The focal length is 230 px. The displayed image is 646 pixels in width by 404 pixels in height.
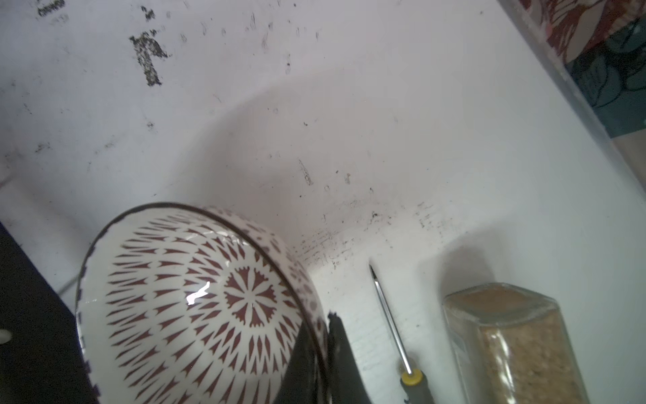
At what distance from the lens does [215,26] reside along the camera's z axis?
19.2cm

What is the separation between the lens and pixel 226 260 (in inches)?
4.91

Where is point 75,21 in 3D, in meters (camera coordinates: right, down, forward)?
(-0.207, -0.138, 0.190)

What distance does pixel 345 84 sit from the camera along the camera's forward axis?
7.42 inches

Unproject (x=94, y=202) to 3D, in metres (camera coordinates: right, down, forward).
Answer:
(-0.175, 0.003, 0.174)

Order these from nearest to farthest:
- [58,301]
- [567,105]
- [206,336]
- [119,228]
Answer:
[119,228], [206,336], [58,301], [567,105]

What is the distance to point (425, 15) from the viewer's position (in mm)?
196

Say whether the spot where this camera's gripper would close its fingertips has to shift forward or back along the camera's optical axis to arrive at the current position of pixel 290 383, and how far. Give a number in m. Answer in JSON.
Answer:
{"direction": "back", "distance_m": 0.032}

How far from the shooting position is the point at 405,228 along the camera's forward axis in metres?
0.177

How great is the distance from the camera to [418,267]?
17.4 cm

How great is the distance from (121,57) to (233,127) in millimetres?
109

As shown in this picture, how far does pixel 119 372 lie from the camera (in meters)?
0.109

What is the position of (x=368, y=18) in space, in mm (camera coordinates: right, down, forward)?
(40, -145, 195)

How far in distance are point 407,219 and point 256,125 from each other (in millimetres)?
139

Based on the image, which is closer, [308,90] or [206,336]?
[206,336]

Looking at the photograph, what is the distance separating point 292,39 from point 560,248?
0.266 meters

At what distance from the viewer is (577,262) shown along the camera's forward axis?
17.6 cm

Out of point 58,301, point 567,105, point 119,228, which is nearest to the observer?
point 119,228

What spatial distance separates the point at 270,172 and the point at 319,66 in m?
0.093

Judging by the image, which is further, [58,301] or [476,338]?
[58,301]

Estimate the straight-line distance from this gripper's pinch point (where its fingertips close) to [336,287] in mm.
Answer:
79

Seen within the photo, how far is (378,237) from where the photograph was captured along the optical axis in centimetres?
17.5

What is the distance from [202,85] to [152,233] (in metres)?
0.131

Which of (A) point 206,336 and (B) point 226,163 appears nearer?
(A) point 206,336

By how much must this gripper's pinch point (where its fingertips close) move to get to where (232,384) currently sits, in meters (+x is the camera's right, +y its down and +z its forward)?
(-0.049, 0.046, 0.031)

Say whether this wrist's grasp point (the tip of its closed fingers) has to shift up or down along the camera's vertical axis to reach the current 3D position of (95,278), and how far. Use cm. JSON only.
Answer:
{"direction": "up", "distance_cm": 1.7}

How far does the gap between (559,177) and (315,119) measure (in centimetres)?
20.2
